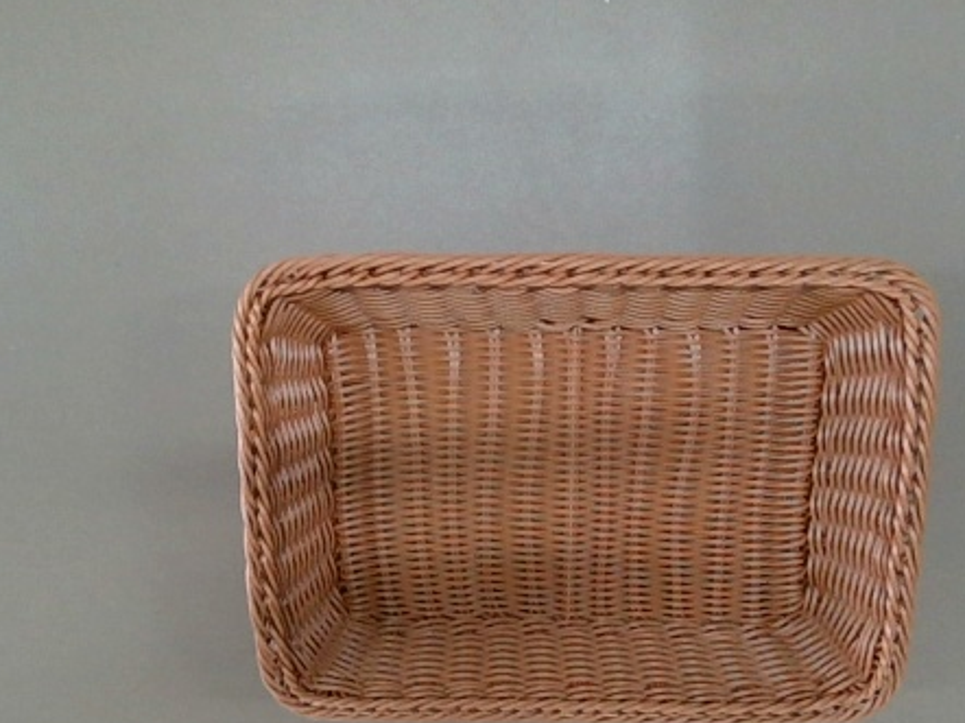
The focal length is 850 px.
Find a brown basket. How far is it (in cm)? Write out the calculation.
Pixel: (586, 271)
Opposite edges: (240, 481), (925, 494)
Span in the image = √((925 - 240)² + (494 - 481)²) = 685 px
True span ≈ 34.1 cm
Distance = focal length × true span / span in the image = 850 × 34.1 / 685 = 42.3 cm
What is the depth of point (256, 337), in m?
0.41
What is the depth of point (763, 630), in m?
0.49
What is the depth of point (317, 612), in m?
0.48
